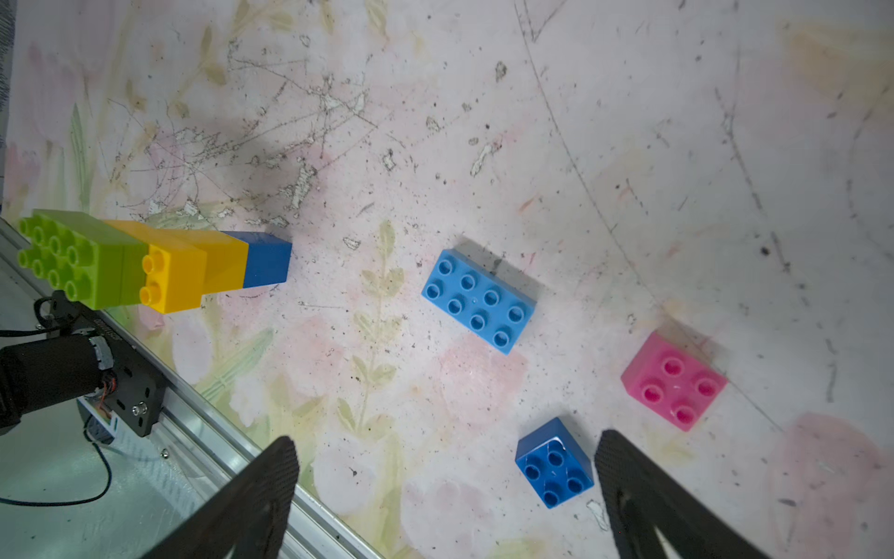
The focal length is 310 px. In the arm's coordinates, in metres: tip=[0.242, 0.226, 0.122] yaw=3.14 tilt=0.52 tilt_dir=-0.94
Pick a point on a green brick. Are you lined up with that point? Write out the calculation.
Green brick: pixel (82, 255)
Spot straight below the gripper: (501, 348)
Offset right in the image ~ -0.184 m
Offset up in the image ~ 0.056 m
Image right, in the arm's axes = (cos(yaw), sin(yaw)) = (cos(3.14), sin(3.14)) = (-1.000, 0.002)
Image up, in the arm's axes = (-sin(yaw), cos(yaw)) = (-0.002, -1.000)
Move = offset right * image right + offset up * image up = -0.184 * (-1.000, 0.002) + 0.056 * (-0.002, -1.000) = (0.184, -0.056) m
New position = tip + move = (0.242, 0.226) + (0.184, -0.056) = (0.426, 0.170) m
Length of the move = sqrt(0.184**2 + (-0.056)**2) = 0.192 m
Lined up (within 0.02 m)? 0.192 >= 0.02, so no
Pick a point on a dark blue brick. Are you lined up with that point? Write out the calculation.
Dark blue brick: pixel (551, 459)
Spot straight below the gripper: (501, 348)
Offset right in the image ~ 0.032 m
Offset up in the image ~ -0.050 m
Image right, in the arm's axes = (cos(yaw), sin(yaw)) = (cos(3.14), sin(3.14)) = (-1.000, 0.002)
Image up, in the arm's axes = (-sin(yaw), cos(yaw)) = (-0.002, -1.000)
Move = offset right * image right + offset up * image up = 0.032 * (-1.000, 0.002) + (-0.050) * (-0.002, -1.000) = (-0.032, 0.050) m
New position = tip + move = (0.242, 0.226) + (-0.032, 0.050) = (0.210, 0.276) m
Length of the move = sqrt((-0.032)**2 + 0.050**2) = 0.059 m
Lined up (within 0.02 m)? 0.059 >= 0.02, so no
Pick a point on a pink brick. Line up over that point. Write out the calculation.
Pink brick: pixel (675, 385)
Spot straight below the gripper: (501, 348)
Offset right in the image ~ 0.090 m
Offset up in the image ~ -0.003 m
Image right, in the arm's axes = (cos(yaw), sin(yaw)) = (cos(3.14), sin(3.14)) = (-1.000, 0.002)
Image up, in the arm's axes = (-sin(yaw), cos(yaw)) = (-0.002, -1.000)
Move = offset right * image right + offset up * image up = 0.090 * (-1.000, 0.002) + (-0.003) * (-0.002, -1.000) = (-0.090, 0.003) m
New position = tip + move = (0.242, 0.226) + (-0.090, 0.003) = (0.152, 0.229) m
Length of the move = sqrt((-0.090)**2 + 0.003**2) = 0.090 m
Lined up already (within 0.02 m)? 0.090 >= 0.02, so no
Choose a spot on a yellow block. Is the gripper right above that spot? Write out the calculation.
Yellow block: pixel (175, 261)
Spot straight below the gripper: (501, 348)
Offset right in the image ~ -0.157 m
Offset up in the image ~ 0.053 m
Image right, in the arm's axes = (cos(yaw), sin(yaw)) = (cos(3.14), sin(3.14)) = (-1.000, 0.002)
Image up, in the arm's axes = (-sin(yaw), cos(yaw)) = (-0.002, -1.000)
Move = offset right * image right + offset up * image up = -0.157 * (-1.000, 0.002) + 0.053 * (-0.002, -1.000) = (0.157, -0.053) m
New position = tip + move = (0.242, 0.226) + (0.157, -0.053) = (0.399, 0.173) m
Length of the move = sqrt(0.157**2 + (-0.053)**2) = 0.166 m
Lined up (within 0.02 m)? 0.166 >= 0.02, so no
